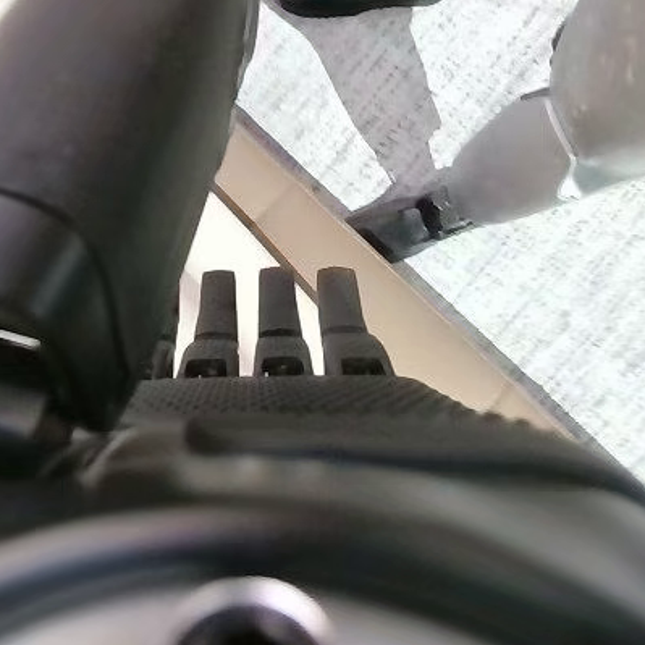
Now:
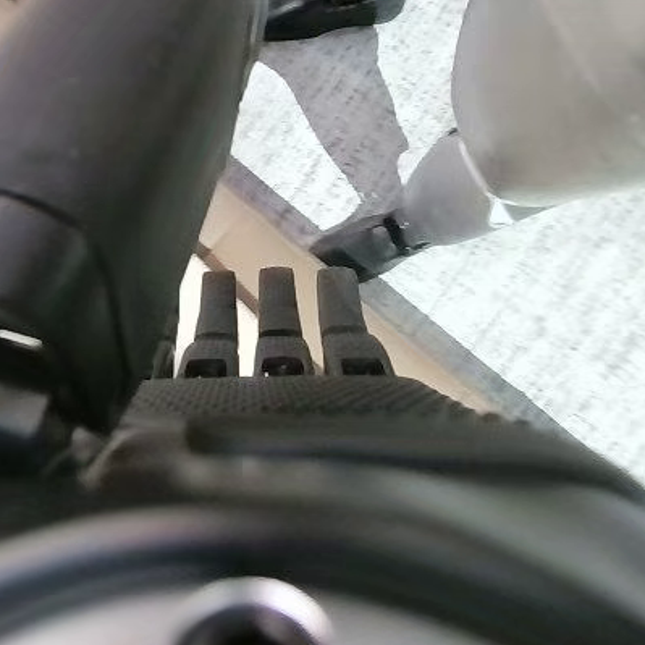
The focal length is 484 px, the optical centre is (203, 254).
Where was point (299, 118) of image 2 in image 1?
[334, 94]
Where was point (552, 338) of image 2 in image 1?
[575, 333]
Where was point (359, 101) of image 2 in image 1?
[400, 79]
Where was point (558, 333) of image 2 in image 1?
[582, 329]
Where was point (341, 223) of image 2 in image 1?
[370, 205]
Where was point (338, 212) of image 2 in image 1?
[368, 193]
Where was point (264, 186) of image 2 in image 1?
[293, 162]
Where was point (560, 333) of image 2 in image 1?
[583, 329]
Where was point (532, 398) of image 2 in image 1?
[549, 392]
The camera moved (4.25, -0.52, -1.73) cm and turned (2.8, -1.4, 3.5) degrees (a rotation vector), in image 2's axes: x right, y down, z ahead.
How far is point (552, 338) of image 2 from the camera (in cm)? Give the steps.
Match in image 1: (575, 333)
Lens distortion: small
With the camera's turn undone = (575, 333) rotated by (-2.8, 1.4, -3.5) degrees = (602, 335)
Disparity in x = 602 - 552 = 50 px
Pixels from centre = 602 - 203 = 399 px
Depth = (focal length * move right - pixels from centre * move ahead) / disparity = (484 * 4.25 - 399 * (-1.73)) / 50 = (2057 - (-690.27)) / 50 = 2747.27 / 50 = 54.9 cm
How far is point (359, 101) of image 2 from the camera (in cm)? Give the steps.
Match in image 1: (400, 79)
Lens distortion: small
With the camera's turn undone = (400, 79) rotated by (-2.8, 1.4, -3.5) degrees = (400, 92)
Disparity in x = 400 - 359 = 41 px
Pixels from centre = 400 - 203 = 197 px
Depth = (focal length * move right - pixels from centre * move ahead) / disparity = (484 * 4.25 - 197 * (-1.73)) / 41 = (2057 - (-340.81)) / 41 = 2397.81 / 41 = 58.5 cm
